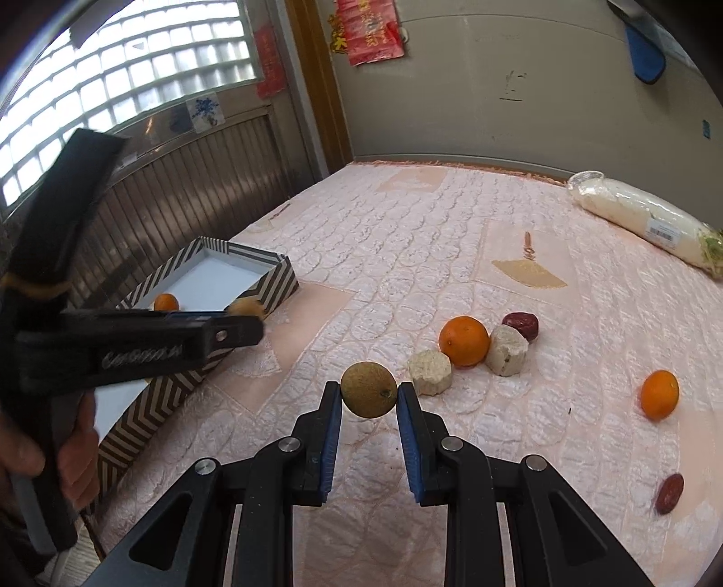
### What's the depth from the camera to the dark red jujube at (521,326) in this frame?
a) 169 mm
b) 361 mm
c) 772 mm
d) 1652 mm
a) 169 mm

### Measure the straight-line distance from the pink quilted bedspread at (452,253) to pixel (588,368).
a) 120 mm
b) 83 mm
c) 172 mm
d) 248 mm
c) 172 mm

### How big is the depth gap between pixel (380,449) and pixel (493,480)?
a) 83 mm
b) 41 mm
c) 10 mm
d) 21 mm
a) 83 mm

